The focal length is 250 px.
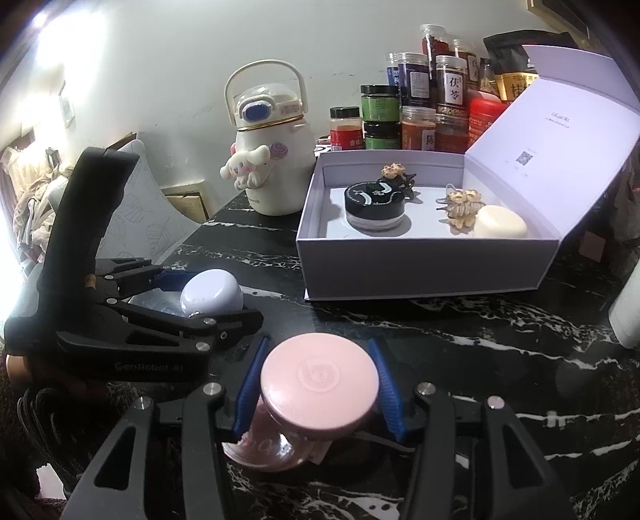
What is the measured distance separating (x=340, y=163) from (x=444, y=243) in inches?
9.13

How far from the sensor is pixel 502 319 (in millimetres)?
155

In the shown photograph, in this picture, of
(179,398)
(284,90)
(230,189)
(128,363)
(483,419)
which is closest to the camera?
(483,419)

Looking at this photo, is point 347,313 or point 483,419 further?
point 347,313

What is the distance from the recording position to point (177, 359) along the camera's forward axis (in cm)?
9.7

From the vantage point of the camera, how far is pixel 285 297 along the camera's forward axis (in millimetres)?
204

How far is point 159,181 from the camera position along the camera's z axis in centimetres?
89.1

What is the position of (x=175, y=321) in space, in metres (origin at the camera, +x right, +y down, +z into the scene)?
(-0.076, 0.023, 0.114)

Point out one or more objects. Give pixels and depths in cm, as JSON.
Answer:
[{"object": "small jar", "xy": [318, 378], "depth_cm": 9.4}]

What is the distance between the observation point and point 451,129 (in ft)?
1.077

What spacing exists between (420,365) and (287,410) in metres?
0.101

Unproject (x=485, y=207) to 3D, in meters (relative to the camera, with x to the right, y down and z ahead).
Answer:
(0.157, -0.065, 0.185)

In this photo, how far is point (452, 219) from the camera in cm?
24.4

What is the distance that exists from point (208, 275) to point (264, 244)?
0.097 m

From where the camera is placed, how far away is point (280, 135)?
0.751ft

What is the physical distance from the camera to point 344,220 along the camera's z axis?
0.903 feet

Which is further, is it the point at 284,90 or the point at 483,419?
the point at 284,90

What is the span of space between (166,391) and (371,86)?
0.517 meters
